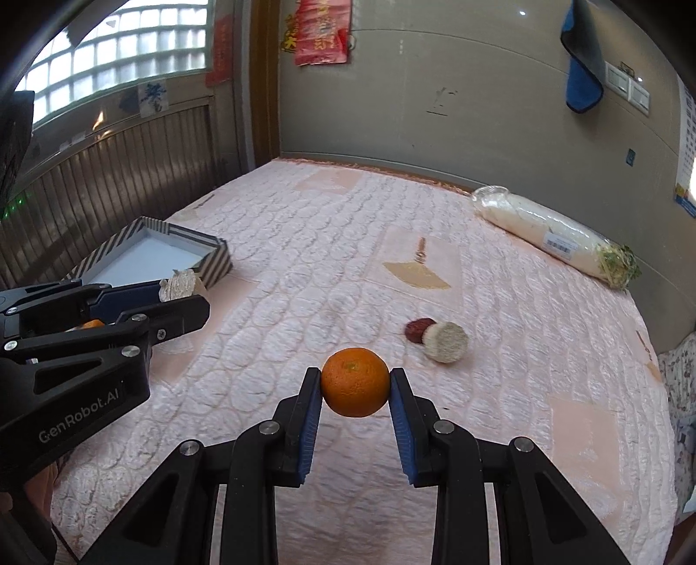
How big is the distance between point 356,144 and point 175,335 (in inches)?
28.25

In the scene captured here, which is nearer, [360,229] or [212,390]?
[212,390]

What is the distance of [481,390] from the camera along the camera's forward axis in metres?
0.184

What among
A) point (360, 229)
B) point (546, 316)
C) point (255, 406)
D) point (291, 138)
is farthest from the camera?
point (291, 138)

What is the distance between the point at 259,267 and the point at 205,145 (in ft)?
1.680

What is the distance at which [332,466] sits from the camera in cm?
14.4

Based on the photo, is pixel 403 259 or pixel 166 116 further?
pixel 166 116

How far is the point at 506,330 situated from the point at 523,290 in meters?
0.085

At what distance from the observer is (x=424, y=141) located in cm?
57.1

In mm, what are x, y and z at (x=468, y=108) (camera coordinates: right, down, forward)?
(287, -483, 465)

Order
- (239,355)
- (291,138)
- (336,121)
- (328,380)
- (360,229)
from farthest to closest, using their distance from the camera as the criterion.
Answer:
1. (291,138)
2. (336,121)
3. (360,229)
4. (239,355)
5. (328,380)

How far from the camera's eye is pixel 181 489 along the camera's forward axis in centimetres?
4.7

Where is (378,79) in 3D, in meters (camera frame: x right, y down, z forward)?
(0.075, -0.580, 0.492)

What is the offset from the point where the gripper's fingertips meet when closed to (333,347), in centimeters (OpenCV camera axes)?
(-1.3, -0.6, 8.0)

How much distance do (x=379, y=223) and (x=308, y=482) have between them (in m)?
0.319

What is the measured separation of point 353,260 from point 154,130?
0.532 metres

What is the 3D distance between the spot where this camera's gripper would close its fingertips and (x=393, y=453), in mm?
66

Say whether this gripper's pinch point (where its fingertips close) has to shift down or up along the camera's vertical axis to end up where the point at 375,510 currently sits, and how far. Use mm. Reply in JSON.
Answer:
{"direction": "down", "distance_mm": 82}

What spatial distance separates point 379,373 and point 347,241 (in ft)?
0.776

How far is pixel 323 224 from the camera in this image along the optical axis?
34.5 centimetres

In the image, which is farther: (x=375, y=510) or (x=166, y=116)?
(x=166, y=116)

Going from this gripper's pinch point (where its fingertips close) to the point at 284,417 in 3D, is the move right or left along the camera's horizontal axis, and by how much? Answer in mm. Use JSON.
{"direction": "left", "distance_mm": 23}

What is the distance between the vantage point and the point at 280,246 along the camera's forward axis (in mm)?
305

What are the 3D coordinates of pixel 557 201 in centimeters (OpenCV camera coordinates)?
(55.1, -28.4, 50.8)

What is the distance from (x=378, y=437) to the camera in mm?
159

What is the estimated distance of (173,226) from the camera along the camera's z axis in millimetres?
278

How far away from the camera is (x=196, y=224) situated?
1.148ft
